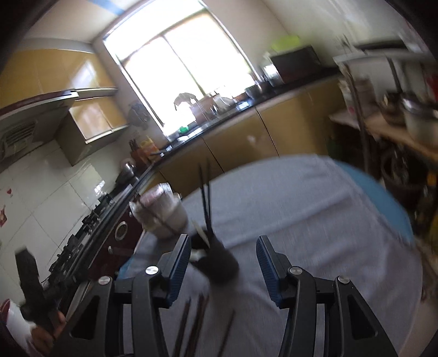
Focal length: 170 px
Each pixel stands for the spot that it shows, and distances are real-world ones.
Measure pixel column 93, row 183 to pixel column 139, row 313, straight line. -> 156.8 centimeters
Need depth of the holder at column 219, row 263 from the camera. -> 28.9 centimeters
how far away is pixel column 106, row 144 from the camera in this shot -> 141.3 centimeters
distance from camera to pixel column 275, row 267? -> 8.0 centimeters
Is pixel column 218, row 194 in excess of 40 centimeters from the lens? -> Yep
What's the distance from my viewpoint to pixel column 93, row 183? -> 115.9 centimeters
